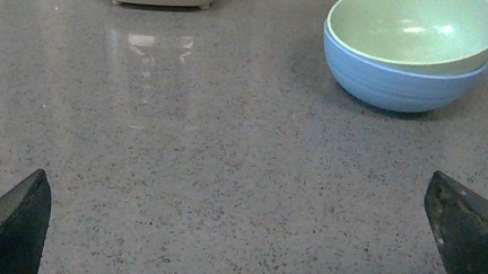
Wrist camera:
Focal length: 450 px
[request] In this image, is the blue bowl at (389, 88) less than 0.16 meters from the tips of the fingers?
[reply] No
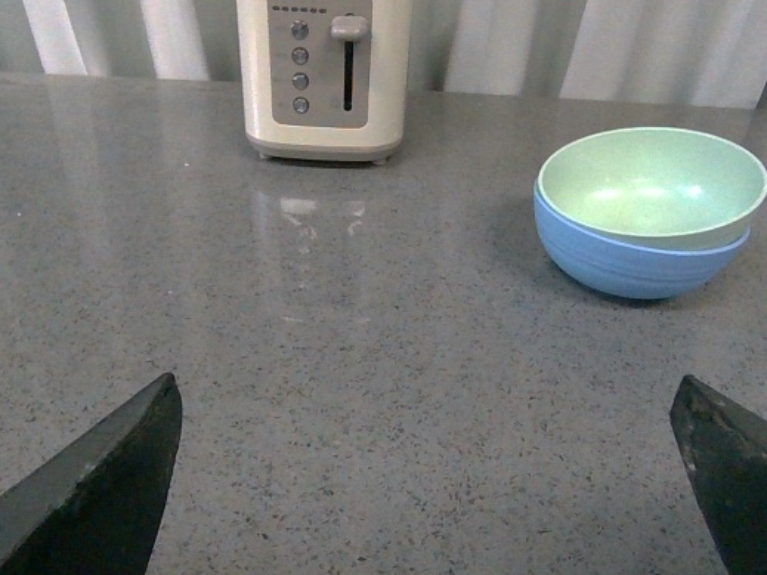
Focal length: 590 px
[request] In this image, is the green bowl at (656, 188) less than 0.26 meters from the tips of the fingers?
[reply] No
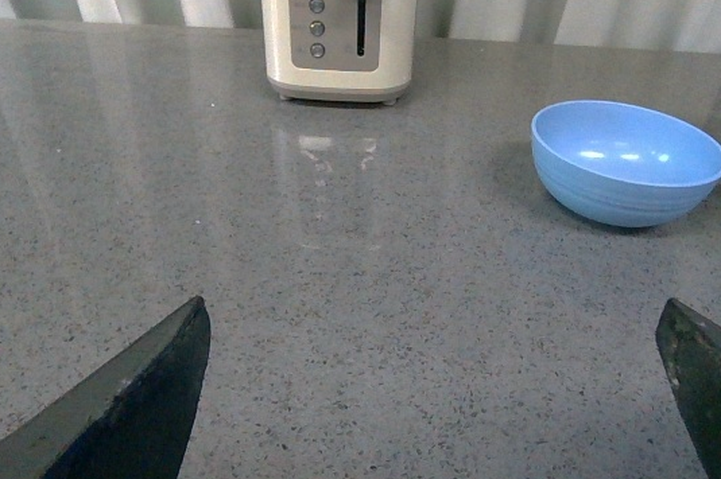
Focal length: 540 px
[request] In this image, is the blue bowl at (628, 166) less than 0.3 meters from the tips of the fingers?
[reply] No
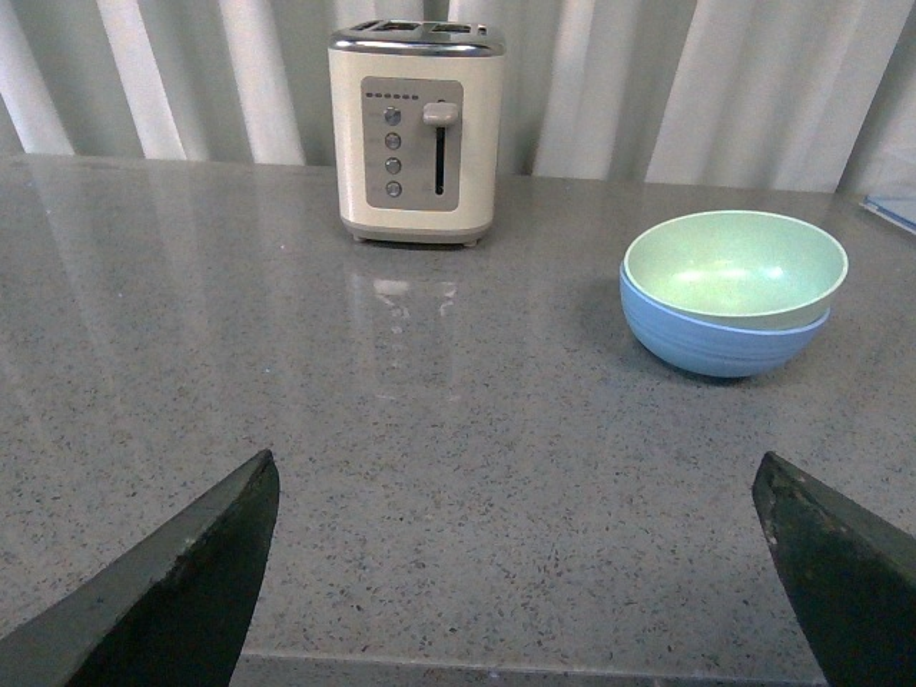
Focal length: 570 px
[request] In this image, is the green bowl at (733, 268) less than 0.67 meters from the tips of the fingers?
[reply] Yes
